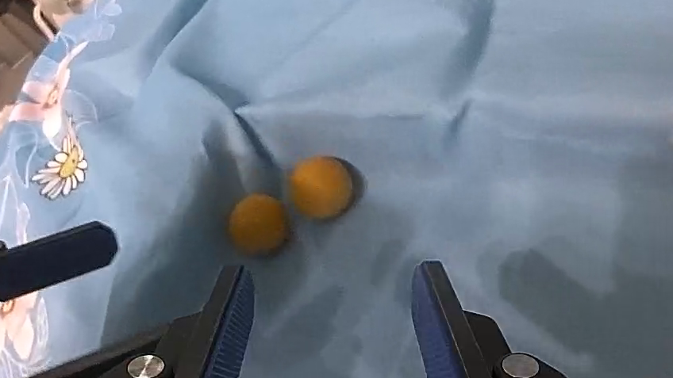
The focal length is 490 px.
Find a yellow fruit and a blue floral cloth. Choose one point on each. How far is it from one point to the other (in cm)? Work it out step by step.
Yellow fruit: pixel (322, 179), depth: about 20.1 cm
Blue floral cloth: pixel (644, 65), depth: about 15.8 cm
Offset across the image: about 13.1 cm
Depth offset = 20.1 - 15.8 = 4.3 cm
Total distance = sqrt(offset across the image^2 + depth offset^2) = sqrt(13.1^2 + 4.3^2) = 13.8 cm
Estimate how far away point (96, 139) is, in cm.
28.8
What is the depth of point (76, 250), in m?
0.16
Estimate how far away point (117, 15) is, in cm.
43.0
